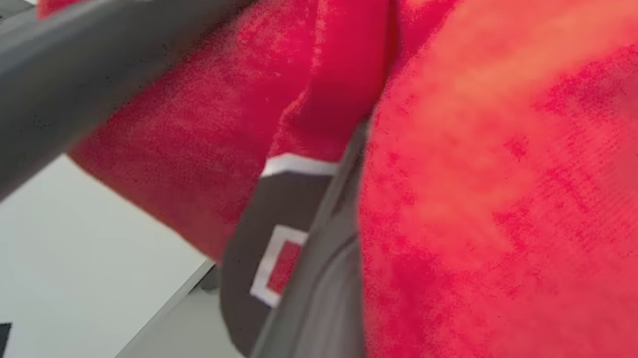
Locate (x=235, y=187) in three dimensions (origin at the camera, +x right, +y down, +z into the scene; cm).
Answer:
(-1.4, 0.1, 10.3)

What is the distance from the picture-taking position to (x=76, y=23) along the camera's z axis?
90mm

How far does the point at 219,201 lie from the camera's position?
0.106 metres

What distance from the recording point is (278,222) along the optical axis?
0.302 ft

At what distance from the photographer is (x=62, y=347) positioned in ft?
2.425

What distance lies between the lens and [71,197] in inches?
28.70

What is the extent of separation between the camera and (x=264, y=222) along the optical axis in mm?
93

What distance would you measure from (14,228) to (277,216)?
67.7 cm

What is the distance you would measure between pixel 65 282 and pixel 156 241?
130mm

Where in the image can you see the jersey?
[566, 132]

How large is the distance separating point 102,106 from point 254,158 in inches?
1.02

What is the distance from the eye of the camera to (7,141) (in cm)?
9.2

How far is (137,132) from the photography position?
10.3 centimetres

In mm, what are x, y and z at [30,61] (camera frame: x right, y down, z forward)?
(-44, -18, 89)
